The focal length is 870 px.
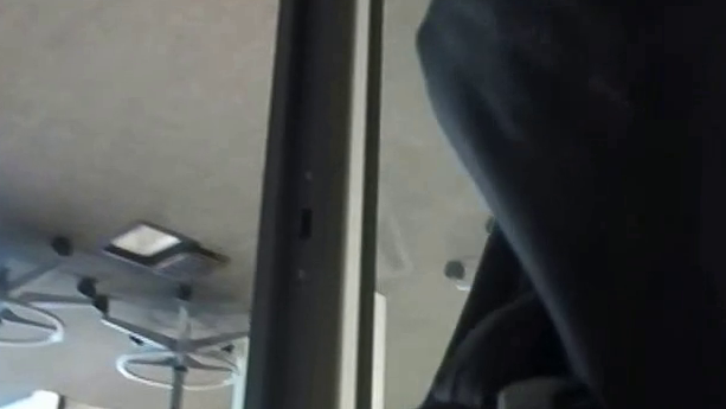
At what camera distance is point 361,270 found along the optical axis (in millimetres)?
935

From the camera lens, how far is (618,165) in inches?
4.84

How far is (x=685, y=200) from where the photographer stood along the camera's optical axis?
12.0 cm

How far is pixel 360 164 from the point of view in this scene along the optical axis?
970mm

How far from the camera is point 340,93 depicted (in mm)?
987

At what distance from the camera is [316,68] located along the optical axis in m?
0.995

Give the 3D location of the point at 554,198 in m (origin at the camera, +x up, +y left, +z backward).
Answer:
(0.001, -0.028, -0.126)

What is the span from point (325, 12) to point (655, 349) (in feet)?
3.075

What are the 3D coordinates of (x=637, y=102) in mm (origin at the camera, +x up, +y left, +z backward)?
(15, -40, -124)

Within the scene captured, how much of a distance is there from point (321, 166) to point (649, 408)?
839mm

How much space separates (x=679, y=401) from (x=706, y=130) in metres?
0.039

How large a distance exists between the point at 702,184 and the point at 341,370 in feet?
2.538

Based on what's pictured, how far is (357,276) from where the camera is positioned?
924 millimetres

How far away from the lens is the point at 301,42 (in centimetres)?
101.3

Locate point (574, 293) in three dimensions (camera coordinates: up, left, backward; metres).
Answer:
(-0.013, -0.030, -0.122)

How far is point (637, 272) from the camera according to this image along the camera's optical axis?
0.394 ft
